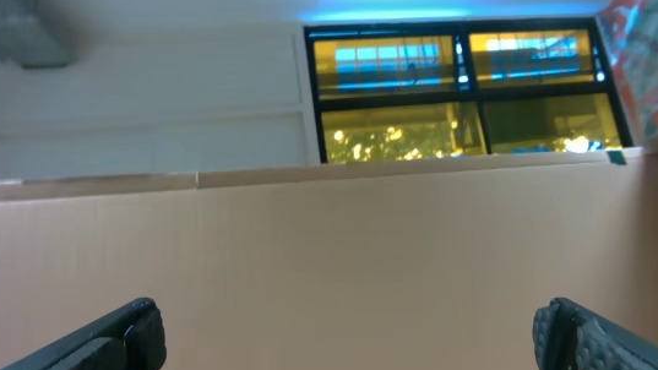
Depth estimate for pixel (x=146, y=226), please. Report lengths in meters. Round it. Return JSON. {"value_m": 0.7}
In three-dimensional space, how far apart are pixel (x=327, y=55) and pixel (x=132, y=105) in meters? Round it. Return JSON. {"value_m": 1.4}
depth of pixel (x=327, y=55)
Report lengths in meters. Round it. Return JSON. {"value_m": 3.0}
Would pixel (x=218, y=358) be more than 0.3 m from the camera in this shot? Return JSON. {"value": true}
